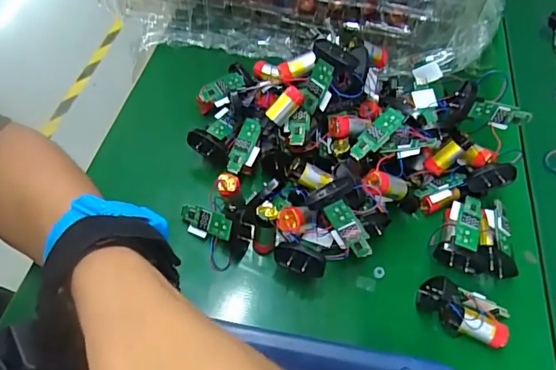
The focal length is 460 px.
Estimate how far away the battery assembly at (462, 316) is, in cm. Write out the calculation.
Edges: (417, 289), (509, 337)
True size: about 6.5 cm
Size in pixels = sqrt((509 - 417)^2 + (337 - 289)^2) = 104 px
Depth = focal length * true size / size in pixels = 460 * 6.5 / 104 = 28.8 cm
